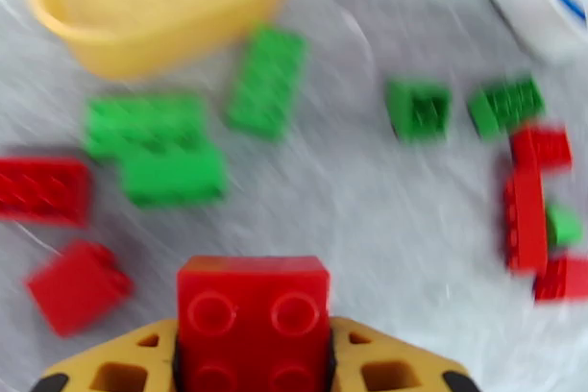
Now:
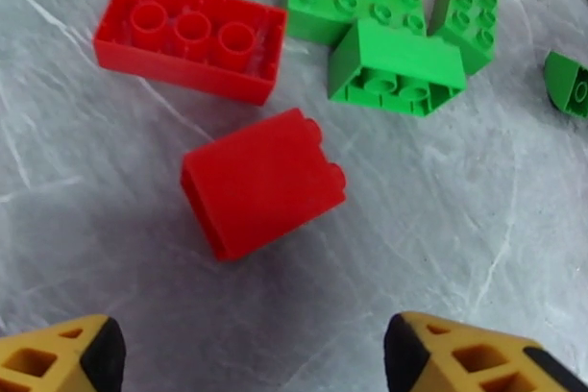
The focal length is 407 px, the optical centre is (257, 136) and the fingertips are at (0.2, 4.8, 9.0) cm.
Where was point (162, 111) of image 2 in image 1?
[30, 240]
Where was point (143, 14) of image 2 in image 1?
out of view
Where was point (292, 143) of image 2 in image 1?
[81, 269]
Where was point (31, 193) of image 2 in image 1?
out of view
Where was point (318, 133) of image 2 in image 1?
[106, 255]
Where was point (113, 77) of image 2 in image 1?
[0, 222]
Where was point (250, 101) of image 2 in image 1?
[74, 228]
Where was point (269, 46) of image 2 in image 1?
[75, 190]
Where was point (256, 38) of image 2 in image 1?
[65, 188]
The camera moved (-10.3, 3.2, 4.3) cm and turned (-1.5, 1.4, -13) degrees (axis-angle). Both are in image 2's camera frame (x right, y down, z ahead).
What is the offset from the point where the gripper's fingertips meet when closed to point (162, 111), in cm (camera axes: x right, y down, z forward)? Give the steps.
In image 1: (30, 240)
Lens distortion: too large to triangulate
Depth ≈ 14.4 cm
Right of the camera = (x - centre x) × depth / focal length = (162 - 257) × 14.4 / 407 = -3.4 cm
Down from the camera = (y - centre y) × depth / focal length = (111 - 136) × 14.4 / 407 = -0.9 cm
Offset = (right, down, depth) - fingertips = (-3.4, -0.9, 14.4) - (0.2, 4.8, 9.0) = (-3.6, -5.7, 5.4) cm
Between the fingers? no
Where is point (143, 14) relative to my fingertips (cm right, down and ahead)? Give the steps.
In image 1: out of view, so can't triangulate
Depth ≈ 13.5 cm
Right of the camera ≈ -4.0 cm
Down from the camera ≈ -4.3 cm
Offset = (right, down, depth) - fingertips = (-4.0, -4.3, 13.5) - (0.2, 4.8, 9.0) = (-4.2, -9.1, 4.5) cm
Between the fingers? no
